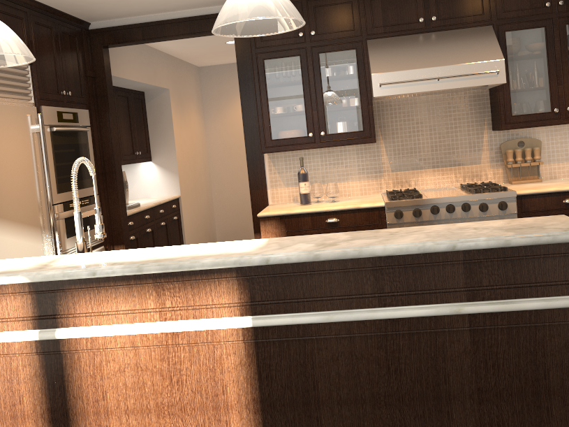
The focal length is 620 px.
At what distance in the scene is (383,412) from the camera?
1.88 meters

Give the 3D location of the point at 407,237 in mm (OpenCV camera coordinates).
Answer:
(373, 73, 1882)

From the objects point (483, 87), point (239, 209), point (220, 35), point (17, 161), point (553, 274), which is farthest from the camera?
point (239, 209)

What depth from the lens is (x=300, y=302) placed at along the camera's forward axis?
1859mm

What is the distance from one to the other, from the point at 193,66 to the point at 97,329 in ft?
22.5

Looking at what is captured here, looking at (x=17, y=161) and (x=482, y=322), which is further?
(x=17, y=161)

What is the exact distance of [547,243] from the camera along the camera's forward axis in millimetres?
1740

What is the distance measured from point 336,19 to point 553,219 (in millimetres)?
3121

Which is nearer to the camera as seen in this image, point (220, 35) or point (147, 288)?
point (147, 288)

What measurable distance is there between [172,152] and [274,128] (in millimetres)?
2760

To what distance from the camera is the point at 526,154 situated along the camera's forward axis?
15.7 feet

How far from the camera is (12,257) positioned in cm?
386

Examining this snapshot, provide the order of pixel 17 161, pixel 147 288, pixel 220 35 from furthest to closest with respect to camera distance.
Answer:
pixel 17 161
pixel 220 35
pixel 147 288

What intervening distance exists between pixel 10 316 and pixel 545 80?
402 cm

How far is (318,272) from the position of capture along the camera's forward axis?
1.84m

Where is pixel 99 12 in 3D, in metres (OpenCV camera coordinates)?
(-1.48, -1.61, 4.82)

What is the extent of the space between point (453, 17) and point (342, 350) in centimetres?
344

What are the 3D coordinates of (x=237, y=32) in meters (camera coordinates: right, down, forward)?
(-0.17, -0.65, 2.17)

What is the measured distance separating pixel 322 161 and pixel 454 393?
3394 mm

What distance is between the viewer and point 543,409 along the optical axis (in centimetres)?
182

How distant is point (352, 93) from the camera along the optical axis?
15.4 feet

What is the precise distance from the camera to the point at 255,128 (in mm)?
5121

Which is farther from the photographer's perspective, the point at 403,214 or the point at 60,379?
the point at 403,214
